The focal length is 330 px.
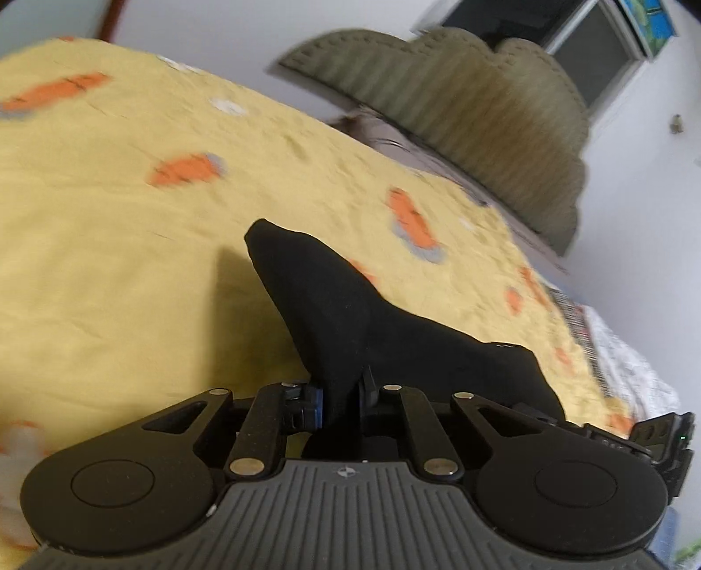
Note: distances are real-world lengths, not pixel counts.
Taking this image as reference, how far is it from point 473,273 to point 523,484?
1.660 ft

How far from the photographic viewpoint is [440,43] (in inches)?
38.89

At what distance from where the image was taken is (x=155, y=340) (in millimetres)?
167

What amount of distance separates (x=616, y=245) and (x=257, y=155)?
7.344ft

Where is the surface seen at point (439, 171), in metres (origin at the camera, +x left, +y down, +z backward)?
(-0.308, -0.396, -1.073)

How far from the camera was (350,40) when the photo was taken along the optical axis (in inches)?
38.09

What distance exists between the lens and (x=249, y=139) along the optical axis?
399 mm

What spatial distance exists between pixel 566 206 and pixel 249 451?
213.8cm

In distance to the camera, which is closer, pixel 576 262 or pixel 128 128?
pixel 128 128

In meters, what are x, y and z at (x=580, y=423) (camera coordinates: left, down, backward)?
(-0.392, 0.232, -0.423)

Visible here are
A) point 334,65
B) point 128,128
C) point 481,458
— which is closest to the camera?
point 481,458

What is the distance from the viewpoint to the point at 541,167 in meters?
1.437

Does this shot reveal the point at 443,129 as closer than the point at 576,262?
Yes

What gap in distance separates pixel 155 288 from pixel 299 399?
137 mm

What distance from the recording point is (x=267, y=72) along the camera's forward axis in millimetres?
1036

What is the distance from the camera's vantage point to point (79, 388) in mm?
120

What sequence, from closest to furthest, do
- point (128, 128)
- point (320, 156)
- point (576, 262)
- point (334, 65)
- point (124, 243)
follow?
point (124, 243), point (128, 128), point (320, 156), point (334, 65), point (576, 262)

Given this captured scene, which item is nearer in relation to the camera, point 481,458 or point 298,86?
point 481,458

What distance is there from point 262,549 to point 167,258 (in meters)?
0.215

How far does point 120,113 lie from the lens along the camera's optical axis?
0.899 ft

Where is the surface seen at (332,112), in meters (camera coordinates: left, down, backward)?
(0.069, -0.690, -1.192)

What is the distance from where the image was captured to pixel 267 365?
0.668 ft

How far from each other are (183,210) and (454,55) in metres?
1.274
